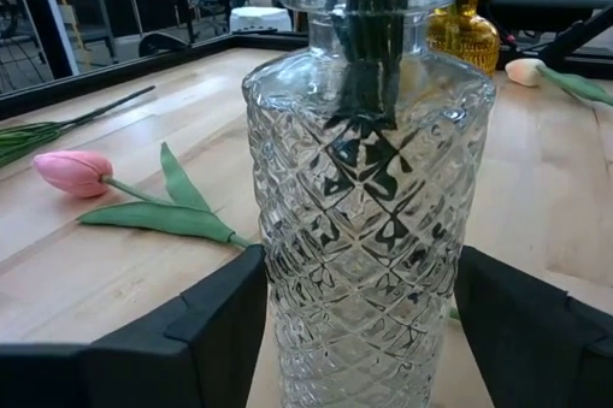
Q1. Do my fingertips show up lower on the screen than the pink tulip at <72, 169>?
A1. Yes.

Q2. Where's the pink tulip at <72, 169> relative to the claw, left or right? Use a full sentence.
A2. Relative to my fingers, the pink tulip at <72, 169> is on my left.

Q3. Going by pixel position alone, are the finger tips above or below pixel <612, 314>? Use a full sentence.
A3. In the image, the finger tips are above pixel <612, 314>.

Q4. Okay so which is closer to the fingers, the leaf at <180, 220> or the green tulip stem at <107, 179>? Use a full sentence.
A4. Checking the leaf at <180, 220> against the green tulip stem at <107, 179>, the one nearer my gripper is the leaf.

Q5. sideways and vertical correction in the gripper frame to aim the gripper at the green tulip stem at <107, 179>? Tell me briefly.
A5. Shift 15.8 cm left and 2.4 cm down.

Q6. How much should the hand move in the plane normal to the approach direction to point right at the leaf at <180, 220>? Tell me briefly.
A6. The gripper should go 9.6 cm left and 3.6 cm down.

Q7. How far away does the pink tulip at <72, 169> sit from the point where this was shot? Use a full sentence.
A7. The estimated depth of the pink tulip at <72, 169> from the camera is 24.9 cm.

